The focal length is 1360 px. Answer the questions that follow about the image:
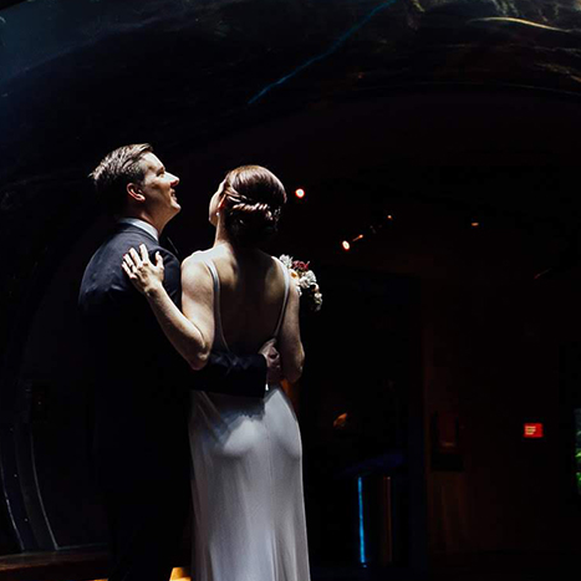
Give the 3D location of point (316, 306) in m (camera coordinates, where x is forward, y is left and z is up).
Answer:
(4.51, -0.08, -0.05)

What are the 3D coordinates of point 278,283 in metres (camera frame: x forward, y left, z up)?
(4.26, 0.04, 0.02)

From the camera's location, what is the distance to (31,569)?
25.1 ft

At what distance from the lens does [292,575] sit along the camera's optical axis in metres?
4.01

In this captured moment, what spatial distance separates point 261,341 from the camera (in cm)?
417

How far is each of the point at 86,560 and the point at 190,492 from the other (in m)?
4.68

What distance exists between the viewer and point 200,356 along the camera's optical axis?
3.92 meters

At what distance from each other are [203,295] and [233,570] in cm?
78

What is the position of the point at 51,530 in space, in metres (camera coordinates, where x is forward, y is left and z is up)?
(10.45, 1.82, -1.83)

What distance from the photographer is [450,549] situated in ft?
58.2

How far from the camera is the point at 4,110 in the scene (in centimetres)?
971

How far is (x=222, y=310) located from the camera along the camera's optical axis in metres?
4.09

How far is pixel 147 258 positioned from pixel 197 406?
1.53ft

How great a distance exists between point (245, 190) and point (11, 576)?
3874 mm

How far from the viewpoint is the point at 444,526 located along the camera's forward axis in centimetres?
1758

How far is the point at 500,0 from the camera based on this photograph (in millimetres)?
9319
